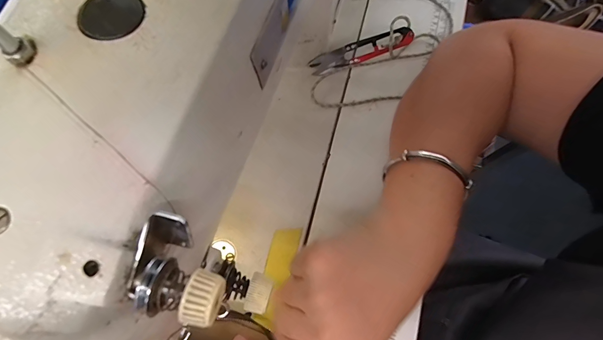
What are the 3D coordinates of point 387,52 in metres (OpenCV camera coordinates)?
(0.091, -0.126, 0.355)

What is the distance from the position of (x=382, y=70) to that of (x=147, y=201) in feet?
1.072

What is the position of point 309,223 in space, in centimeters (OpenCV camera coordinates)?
(0.7, 5.2, 30.6)

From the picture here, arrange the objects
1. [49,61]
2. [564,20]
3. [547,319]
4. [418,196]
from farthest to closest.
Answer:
1. [564,20]
2. [547,319]
3. [418,196]
4. [49,61]

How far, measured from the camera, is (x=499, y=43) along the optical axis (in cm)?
27.7

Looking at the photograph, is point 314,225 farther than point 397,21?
No

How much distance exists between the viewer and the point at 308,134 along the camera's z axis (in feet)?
1.111

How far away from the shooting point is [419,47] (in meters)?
0.375

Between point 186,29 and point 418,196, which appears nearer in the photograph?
point 186,29

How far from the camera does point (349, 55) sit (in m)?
0.360

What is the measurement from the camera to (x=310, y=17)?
298mm

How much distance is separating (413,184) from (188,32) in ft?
0.591

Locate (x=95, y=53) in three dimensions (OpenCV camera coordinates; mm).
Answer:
(-65, -37, 98)

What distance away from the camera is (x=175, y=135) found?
100 mm

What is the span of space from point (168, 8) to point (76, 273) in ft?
0.283

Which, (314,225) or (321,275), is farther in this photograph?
(314,225)

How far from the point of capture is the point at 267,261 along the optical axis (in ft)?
0.968

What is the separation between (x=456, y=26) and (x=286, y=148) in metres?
0.242

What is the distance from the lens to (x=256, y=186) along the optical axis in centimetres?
31.6

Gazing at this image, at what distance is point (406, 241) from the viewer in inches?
8.44

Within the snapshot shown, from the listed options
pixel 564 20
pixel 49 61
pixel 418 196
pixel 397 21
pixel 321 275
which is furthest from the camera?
pixel 564 20

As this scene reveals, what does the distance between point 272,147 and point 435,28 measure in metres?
0.235
